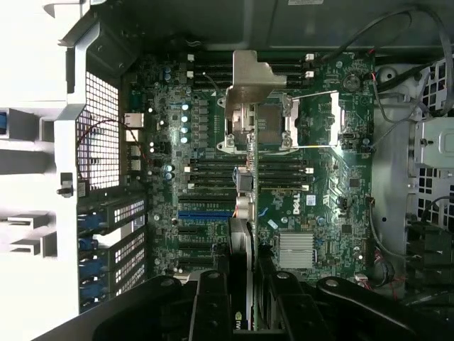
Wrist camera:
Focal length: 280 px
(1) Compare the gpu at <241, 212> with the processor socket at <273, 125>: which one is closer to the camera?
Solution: the gpu
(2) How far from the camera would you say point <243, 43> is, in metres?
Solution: It's 0.335 metres away.
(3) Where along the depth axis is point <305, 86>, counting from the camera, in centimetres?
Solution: Depth: 33.8 centimetres.
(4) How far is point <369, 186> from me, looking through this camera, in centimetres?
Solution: I'd estimate 34.8 centimetres.
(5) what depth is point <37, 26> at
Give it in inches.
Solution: Roughly 15.1 inches.
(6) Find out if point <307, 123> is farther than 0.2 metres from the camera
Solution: Yes
